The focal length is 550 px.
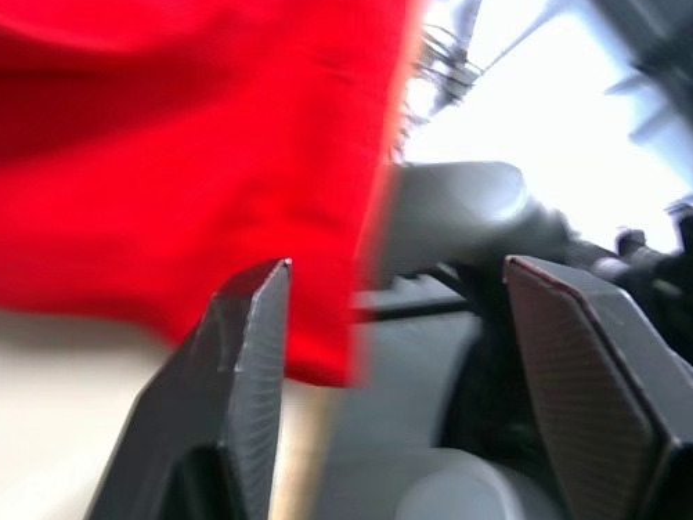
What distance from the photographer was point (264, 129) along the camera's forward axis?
13.9 centimetres

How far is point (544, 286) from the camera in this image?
0.084 metres

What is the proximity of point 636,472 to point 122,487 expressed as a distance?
2.15 inches

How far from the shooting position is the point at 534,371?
0.087 meters

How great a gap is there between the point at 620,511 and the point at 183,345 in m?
0.055

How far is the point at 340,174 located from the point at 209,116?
3.6 cm

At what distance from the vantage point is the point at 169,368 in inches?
2.60

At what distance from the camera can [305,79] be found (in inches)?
5.81

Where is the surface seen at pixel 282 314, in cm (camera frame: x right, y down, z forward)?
(-1.0, 0.9, 8.8)

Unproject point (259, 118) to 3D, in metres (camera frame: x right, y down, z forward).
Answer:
(-0.023, -0.037, 0.140)

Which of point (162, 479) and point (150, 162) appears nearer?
point (162, 479)

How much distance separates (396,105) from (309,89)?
24 millimetres

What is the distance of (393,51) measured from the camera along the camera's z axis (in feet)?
0.503

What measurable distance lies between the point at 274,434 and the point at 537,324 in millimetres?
43

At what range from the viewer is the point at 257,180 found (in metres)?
0.132

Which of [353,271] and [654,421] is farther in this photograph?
[353,271]

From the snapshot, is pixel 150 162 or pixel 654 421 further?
pixel 150 162

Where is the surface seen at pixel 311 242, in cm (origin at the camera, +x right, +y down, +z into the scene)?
(-0.8, -0.4, 12.8)

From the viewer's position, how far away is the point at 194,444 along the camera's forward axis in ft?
0.187

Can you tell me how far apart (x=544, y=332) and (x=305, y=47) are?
0.357ft

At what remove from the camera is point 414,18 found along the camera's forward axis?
17.0 cm
